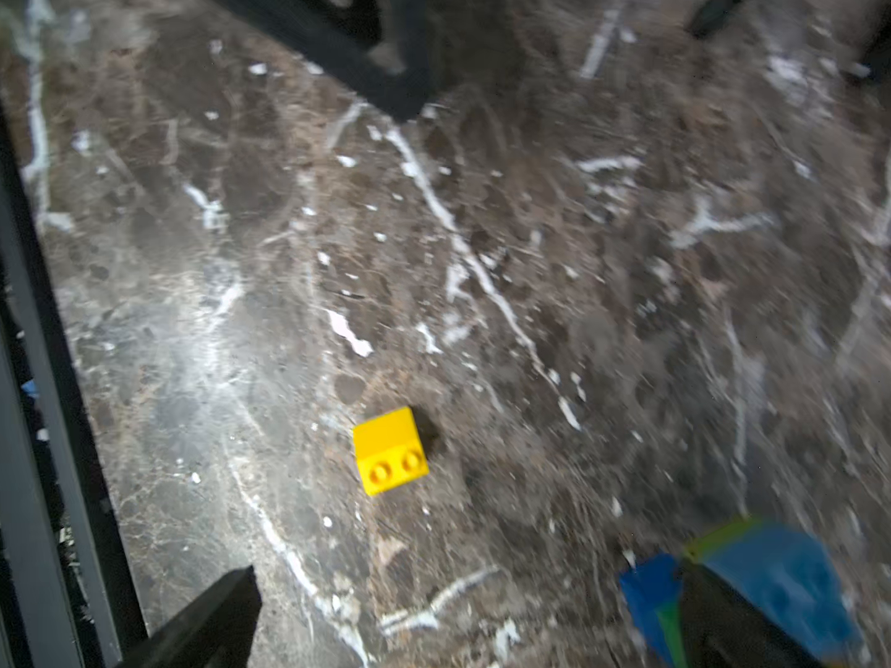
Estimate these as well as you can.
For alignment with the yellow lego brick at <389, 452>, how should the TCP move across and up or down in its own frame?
Move 36 mm to the left and 45 mm down.
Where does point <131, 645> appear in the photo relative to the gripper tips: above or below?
Point <131, 645> appears below the gripper tips in the photo.
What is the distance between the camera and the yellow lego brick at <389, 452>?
I'd estimate 205 mm.
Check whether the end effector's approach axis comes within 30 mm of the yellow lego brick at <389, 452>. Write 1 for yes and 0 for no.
0
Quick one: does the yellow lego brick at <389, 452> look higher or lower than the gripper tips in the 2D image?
The yellow lego brick at <389, 452> is higher in the 2D image.
